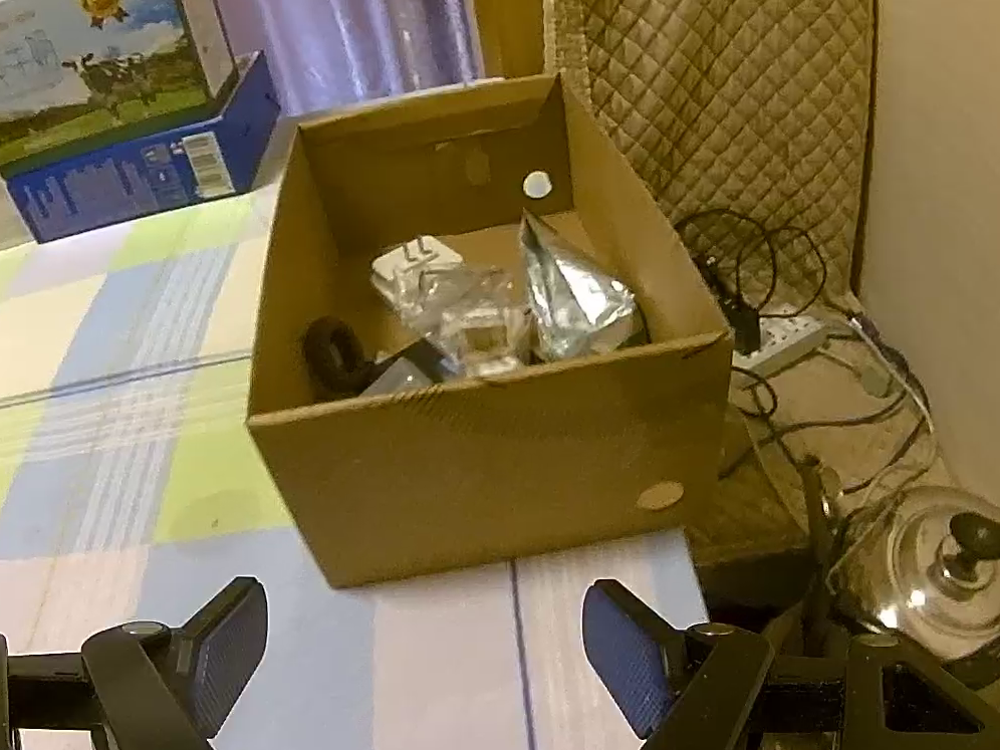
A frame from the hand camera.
- the box at (535, 460) physical width (inches): 8.6
- depth at the box at (535, 460) (inches): 13.2
